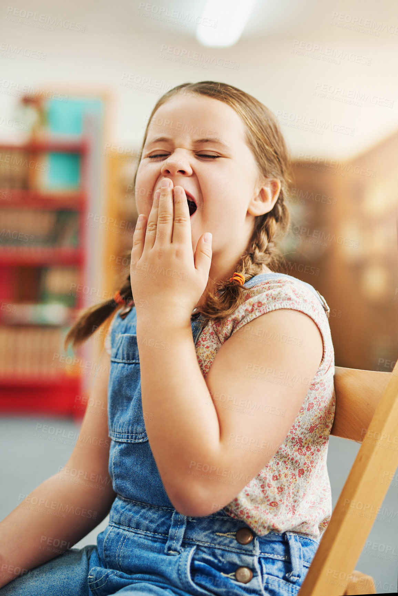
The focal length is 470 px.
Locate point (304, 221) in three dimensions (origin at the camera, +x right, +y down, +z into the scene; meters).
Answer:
(0.94, -0.69, 4.22)

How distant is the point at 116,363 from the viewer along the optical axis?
30.4 inches

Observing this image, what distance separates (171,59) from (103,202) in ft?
4.22

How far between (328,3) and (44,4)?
71.4 inches

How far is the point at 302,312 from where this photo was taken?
0.58 m

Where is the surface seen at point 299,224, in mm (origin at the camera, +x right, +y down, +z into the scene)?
(877, -639, 4109)

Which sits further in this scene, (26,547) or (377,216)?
(377,216)

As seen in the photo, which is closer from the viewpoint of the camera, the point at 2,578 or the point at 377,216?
the point at 2,578

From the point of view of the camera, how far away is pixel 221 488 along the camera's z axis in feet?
1.67

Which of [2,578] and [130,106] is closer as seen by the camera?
[2,578]

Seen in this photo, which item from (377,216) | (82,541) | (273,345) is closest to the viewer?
(273,345)

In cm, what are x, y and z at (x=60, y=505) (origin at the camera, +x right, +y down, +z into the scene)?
(-22, 32, 74)

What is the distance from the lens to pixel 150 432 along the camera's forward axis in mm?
537

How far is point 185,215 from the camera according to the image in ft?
2.09

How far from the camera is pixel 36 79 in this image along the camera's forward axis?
3.71 m

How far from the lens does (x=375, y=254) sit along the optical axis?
13.5ft

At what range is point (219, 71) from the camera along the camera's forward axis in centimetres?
371

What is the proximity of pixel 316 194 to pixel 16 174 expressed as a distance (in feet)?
8.47

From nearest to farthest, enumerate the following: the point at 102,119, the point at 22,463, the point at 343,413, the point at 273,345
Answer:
the point at 273,345
the point at 343,413
the point at 22,463
the point at 102,119

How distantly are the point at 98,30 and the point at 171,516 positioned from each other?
3702 mm

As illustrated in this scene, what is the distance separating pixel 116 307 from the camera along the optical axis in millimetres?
923

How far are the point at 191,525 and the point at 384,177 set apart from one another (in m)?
4.28

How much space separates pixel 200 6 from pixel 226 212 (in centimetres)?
274
